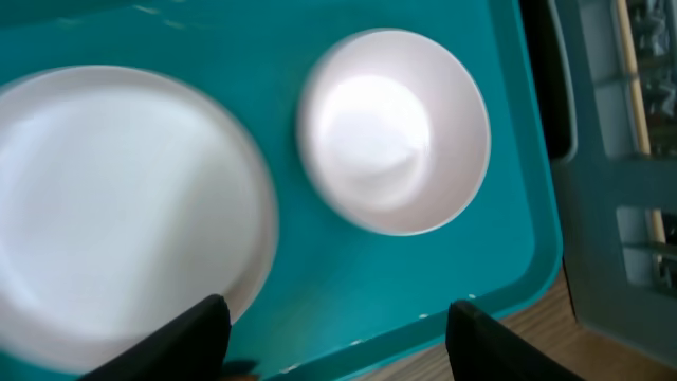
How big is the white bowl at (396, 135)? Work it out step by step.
True size ≈ 13.1 cm
Edges: (394, 30), (394, 234)
Apparent size = 234 - 30 = 204 px
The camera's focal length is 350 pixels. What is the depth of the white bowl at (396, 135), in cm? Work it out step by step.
Distance = focal length · true size / apparent size = 350 · 13.1 / 204 = 22.5 cm
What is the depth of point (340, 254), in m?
0.25
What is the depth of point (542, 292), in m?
0.28
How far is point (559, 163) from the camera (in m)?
0.26
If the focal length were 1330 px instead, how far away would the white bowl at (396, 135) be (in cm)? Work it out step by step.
Distance = focal length · true size / apparent size = 1330 · 13.1 / 204 = 85.4 cm
